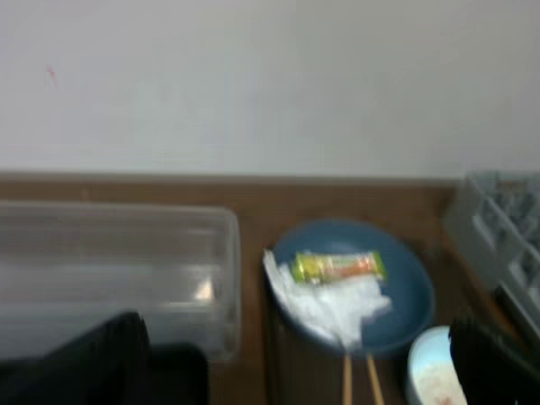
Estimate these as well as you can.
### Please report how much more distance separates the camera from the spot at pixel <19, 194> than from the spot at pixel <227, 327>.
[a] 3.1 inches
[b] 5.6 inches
[b]

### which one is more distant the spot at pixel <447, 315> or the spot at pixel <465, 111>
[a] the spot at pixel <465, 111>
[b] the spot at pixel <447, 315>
[a]

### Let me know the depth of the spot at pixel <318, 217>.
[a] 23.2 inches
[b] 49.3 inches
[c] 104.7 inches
[a]

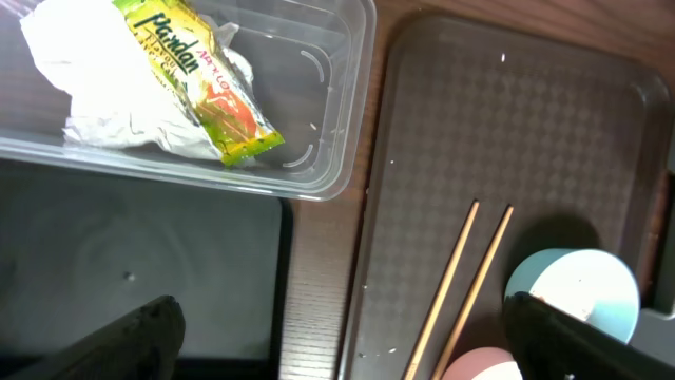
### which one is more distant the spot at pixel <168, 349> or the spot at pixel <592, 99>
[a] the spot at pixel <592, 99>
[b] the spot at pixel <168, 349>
[a]

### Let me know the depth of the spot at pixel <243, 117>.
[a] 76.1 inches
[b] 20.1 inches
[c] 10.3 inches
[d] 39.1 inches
[c]

